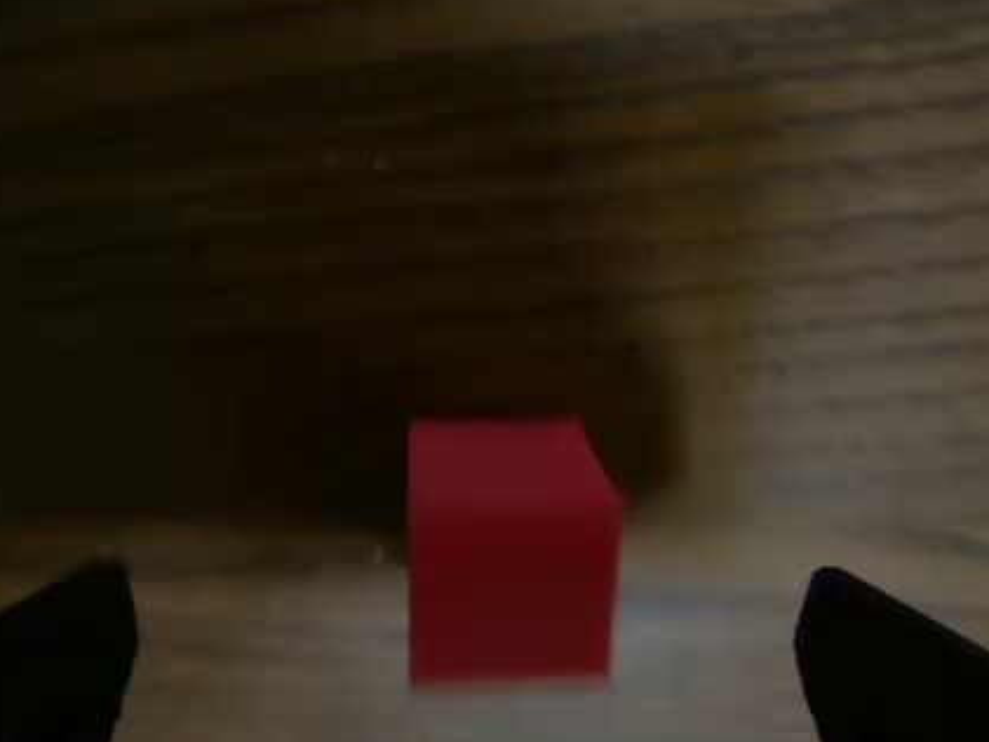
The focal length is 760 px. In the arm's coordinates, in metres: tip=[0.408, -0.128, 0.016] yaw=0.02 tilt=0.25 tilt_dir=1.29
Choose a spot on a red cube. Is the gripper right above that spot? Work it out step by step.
Red cube: pixel (510, 545)
Where the gripper would land: (459, 611)
Error right in the picture ≈ 0.005 m
Error up in the picture ≈ 0.011 m
Picture right, in the arm's axes = (cos(yaw), sin(yaw)) = (cos(0.02), sin(0.02)) = (1.000, 0.020)
Picture up, in the arm's axes = (-sin(yaw), cos(yaw)) = (-0.020, 1.000)
Move = error right × picture right + error up × picture up = 0.005 × (1.000, 0.020) + 0.011 × (-0.020, 1.000) = (0.005, 0.011) m
New position = tip + move = (0.408, -0.128) + (0.005, 0.011) = (0.413, -0.117) m
Length of the move = √(0.005² + 0.011²) = 0.012 m
Lined up (within 0.02 m)? 0.012 < 0.02, so yes
